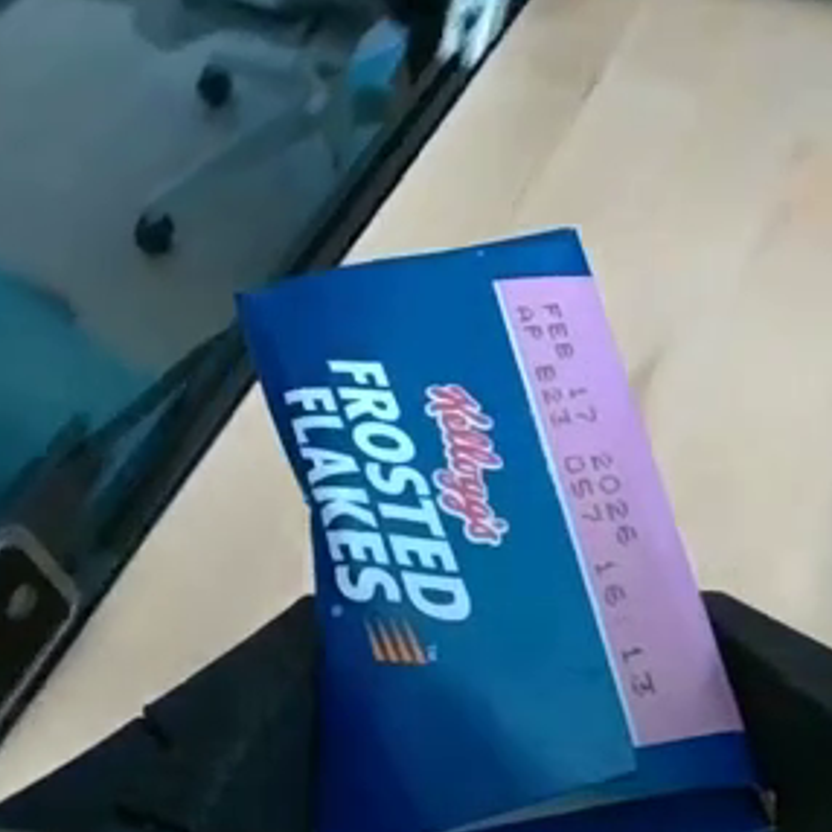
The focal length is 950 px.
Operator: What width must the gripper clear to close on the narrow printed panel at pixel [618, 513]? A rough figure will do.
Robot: 1 centimeter
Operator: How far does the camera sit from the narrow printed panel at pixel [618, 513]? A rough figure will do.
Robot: 10 centimeters
